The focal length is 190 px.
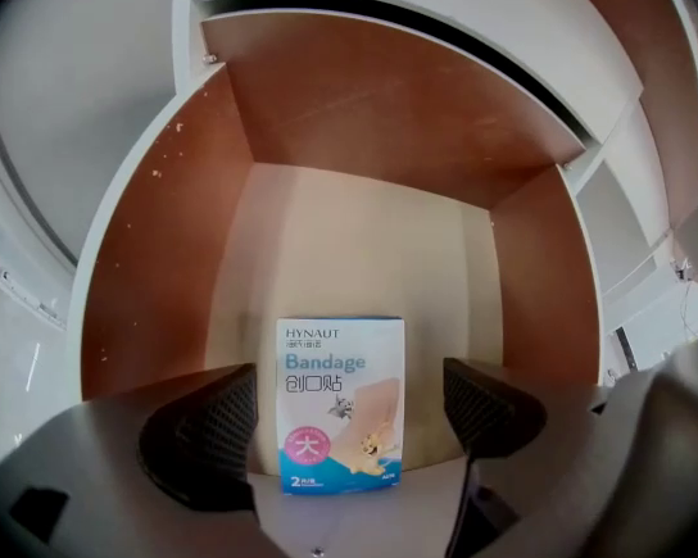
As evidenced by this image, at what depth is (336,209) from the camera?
0.559ft

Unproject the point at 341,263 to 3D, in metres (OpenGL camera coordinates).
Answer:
(-0.006, 0.013, -0.162)

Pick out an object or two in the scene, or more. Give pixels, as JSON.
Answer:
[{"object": "small white-and-blue bandage box", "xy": [341, 403]}]

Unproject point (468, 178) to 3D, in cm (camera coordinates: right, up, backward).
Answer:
(12.2, 10.2, -16.3)

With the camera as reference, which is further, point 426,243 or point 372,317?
point 426,243

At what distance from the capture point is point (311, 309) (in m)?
0.15

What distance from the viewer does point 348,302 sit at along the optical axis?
15.8 cm

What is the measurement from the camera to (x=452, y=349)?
6.51 inches

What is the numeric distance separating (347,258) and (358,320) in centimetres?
5.3

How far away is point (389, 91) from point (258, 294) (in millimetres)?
176

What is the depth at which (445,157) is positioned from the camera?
144 millimetres

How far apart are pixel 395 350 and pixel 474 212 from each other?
0.613ft

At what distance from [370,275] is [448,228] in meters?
0.10

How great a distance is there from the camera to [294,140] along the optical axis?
143mm

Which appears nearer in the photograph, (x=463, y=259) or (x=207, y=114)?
(x=207, y=114)

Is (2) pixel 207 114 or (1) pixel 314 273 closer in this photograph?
(2) pixel 207 114

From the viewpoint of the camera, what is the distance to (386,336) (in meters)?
0.14

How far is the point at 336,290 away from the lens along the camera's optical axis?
0.16 metres
